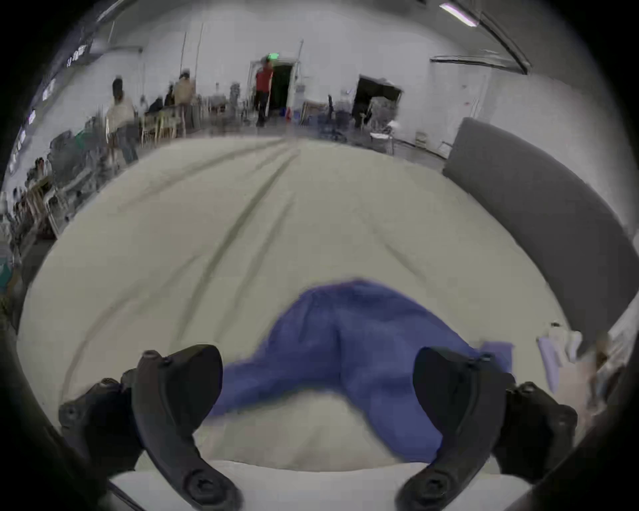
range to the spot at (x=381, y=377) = 8.0 inches
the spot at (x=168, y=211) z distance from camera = 16.2 inches
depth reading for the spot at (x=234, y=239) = 14.3 inches
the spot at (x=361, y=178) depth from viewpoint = 29.8 inches
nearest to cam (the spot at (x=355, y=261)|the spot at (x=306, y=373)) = The spot at (x=306, y=373)
